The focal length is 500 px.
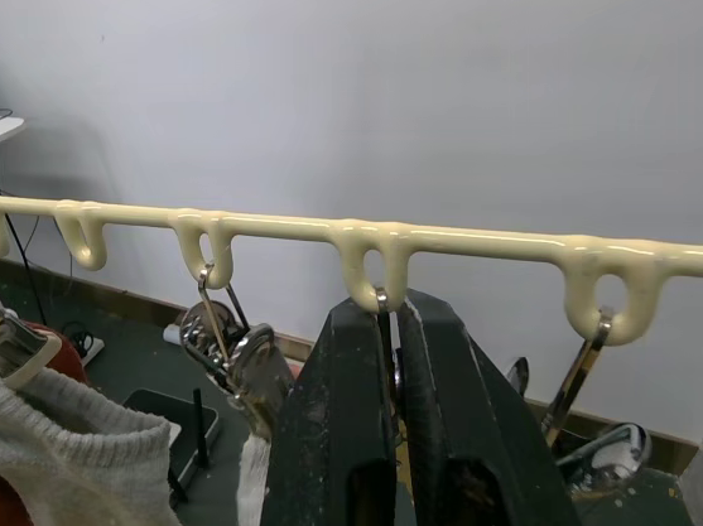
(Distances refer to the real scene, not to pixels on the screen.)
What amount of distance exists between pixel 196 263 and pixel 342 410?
0.062m

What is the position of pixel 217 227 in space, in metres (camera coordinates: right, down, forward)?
(-0.028, -0.008, 0.104)

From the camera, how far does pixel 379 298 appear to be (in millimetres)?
92

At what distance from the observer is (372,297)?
9.2cm

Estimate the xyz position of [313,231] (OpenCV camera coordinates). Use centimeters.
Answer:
(-0.8, -0.6, 9.8)

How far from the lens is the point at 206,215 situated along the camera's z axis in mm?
103

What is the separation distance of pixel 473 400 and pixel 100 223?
9.3 cm

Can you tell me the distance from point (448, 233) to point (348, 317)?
2.3 centimetres

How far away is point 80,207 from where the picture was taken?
0.372ft

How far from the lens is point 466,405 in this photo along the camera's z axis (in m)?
0.065

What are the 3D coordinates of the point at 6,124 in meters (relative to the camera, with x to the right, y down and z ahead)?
(-0.675, -0.272, 0.934)

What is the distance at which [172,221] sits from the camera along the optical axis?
0.105 m

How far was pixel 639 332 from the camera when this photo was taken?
0.089 meters

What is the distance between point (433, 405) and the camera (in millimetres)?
67

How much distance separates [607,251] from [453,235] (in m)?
0.026

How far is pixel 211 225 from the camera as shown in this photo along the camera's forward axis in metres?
0.104
